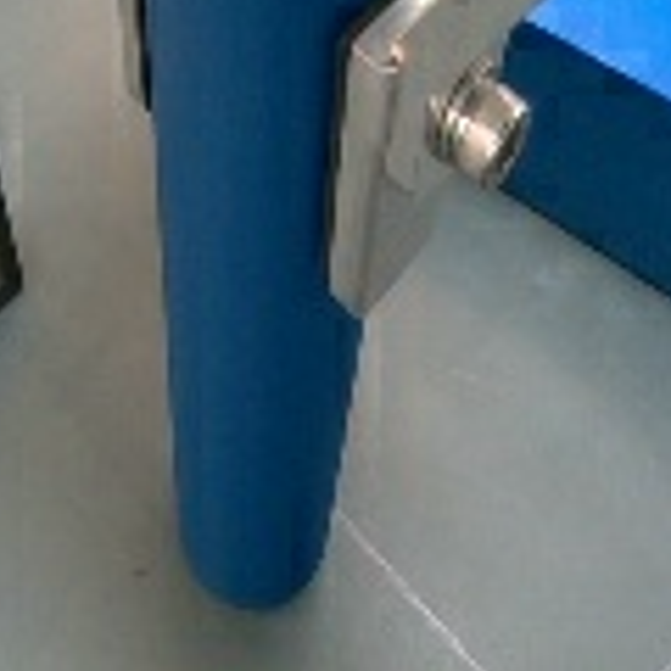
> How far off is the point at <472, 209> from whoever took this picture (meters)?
0.28 m
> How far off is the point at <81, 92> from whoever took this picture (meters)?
0.29 m
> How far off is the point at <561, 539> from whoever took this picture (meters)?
0.23 m
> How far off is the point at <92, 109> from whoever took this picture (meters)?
0.29 m
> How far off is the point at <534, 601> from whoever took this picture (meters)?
0.23 m
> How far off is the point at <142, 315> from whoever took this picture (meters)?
0.25 m
